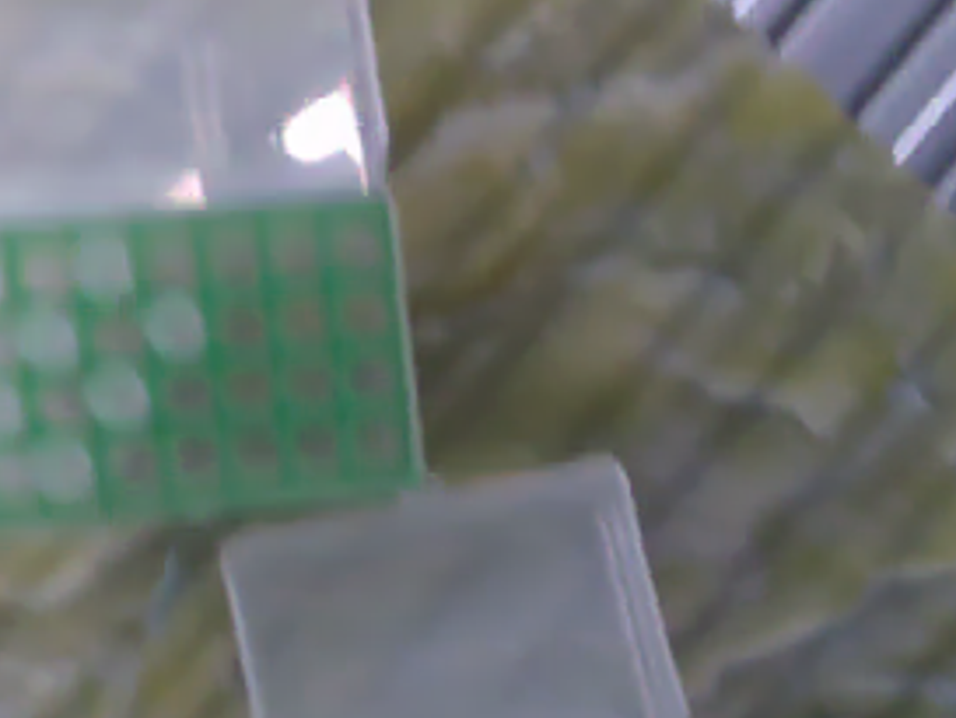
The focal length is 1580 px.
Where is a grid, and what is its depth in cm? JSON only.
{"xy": [176, 344], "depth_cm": 42.4}
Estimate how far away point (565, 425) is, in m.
0.576
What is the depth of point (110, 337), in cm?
42.3
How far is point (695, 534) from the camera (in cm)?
58.4
